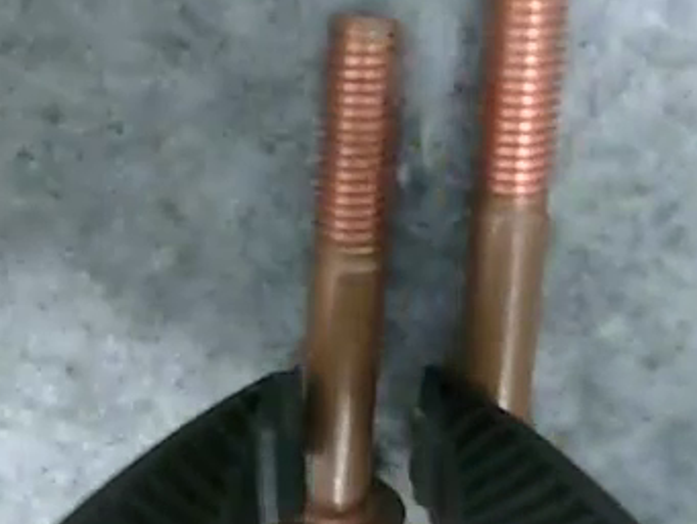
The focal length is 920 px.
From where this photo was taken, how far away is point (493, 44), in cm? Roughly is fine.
Around 11 centimetres.

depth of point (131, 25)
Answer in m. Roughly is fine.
Around 0.11 metres.

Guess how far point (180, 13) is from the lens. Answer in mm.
Around 113 millimetres.

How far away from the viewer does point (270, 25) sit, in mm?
Around 113 millimetres.

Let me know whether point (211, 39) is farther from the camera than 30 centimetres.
No.

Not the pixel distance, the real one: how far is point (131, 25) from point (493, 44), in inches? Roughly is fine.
Around 2 inches.

